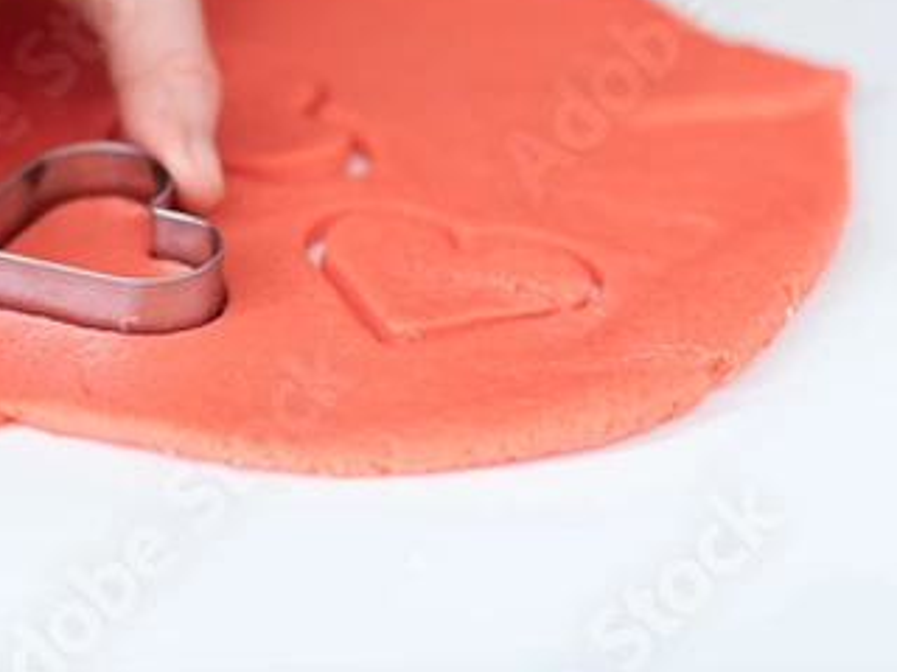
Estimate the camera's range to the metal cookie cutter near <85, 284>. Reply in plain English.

Its depth is about 23.4 inches.

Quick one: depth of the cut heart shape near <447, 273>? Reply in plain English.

Estimated at 24.3 inches.

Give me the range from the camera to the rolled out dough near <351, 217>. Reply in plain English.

Somewhere near 25.0 inches.

